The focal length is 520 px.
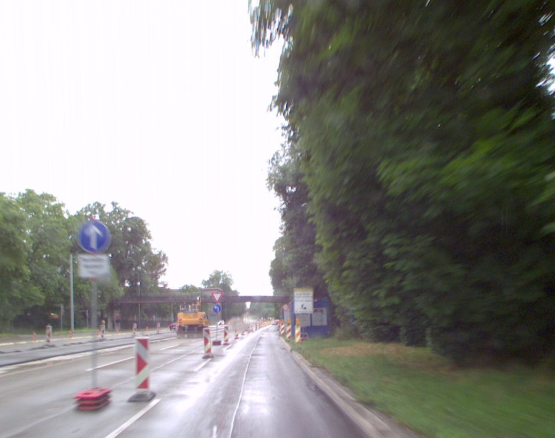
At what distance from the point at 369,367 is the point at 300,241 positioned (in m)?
32.8

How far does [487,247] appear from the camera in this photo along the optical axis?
11.2 meters

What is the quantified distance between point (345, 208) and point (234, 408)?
558 centimetres

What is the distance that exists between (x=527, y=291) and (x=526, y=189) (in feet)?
7.63

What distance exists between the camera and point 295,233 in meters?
45.6

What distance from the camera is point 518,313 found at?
9872 mm

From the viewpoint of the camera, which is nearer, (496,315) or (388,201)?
(496,315)

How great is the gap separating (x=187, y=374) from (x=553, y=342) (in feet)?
31.4

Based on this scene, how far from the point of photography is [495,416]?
20.3ft

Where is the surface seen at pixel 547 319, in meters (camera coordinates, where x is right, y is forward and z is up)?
(5.26, 10.34, -1.98)

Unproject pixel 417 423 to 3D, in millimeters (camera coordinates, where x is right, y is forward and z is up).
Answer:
(1788, 6386, -2572)

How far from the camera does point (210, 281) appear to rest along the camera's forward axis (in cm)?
3405

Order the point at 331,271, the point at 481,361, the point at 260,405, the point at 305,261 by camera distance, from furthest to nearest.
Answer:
the point at 305,261
the point at 331,271
the point at 481,361
the point at 260,405

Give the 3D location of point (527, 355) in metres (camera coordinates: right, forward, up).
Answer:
(5.22, 10.91, -2.86)

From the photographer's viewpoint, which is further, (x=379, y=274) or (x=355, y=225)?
(x=355, y=225)

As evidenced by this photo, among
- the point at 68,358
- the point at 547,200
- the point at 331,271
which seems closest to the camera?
the point at 547,200

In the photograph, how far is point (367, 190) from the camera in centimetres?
1063

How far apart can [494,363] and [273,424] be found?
5.63 m

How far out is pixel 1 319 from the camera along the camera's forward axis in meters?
50.1

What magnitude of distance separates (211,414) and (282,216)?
150ft

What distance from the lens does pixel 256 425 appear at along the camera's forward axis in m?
7.19

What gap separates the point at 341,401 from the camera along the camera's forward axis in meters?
9.05

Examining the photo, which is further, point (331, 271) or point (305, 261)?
point (305, 261)
